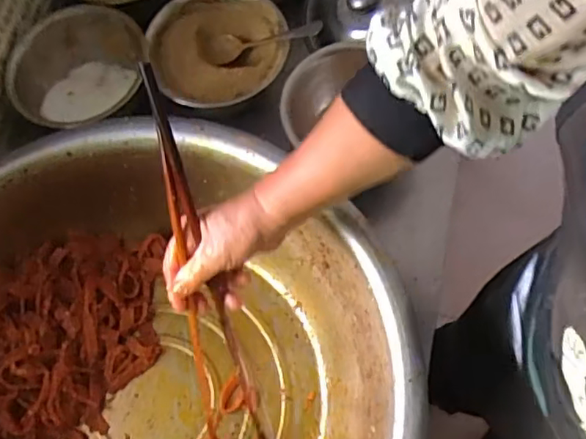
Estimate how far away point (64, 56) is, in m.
0.740
